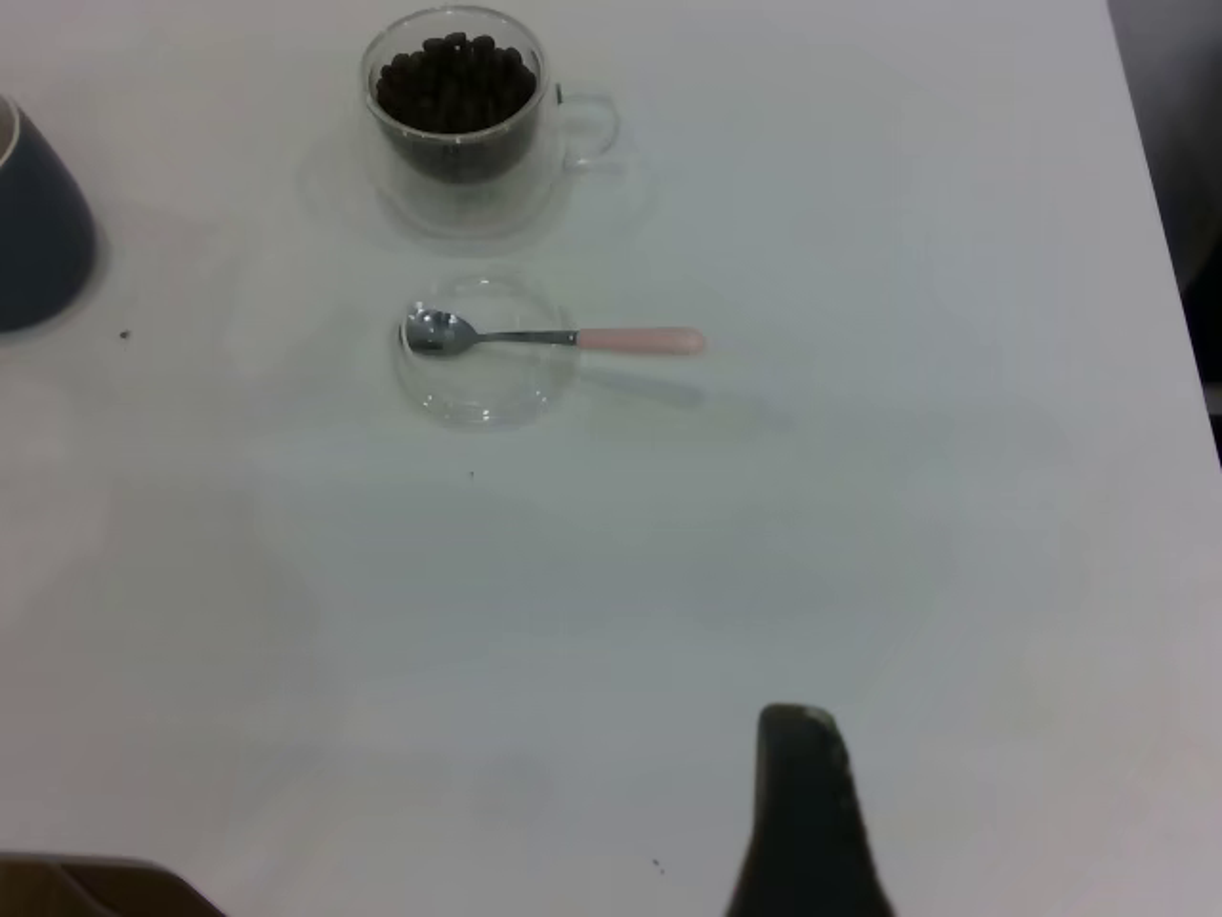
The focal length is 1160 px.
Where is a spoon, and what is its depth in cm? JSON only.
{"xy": [434, 333], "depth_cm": 55.0}
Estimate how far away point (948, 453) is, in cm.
52.4
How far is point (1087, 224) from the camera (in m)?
0.586
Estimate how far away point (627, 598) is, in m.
0.489
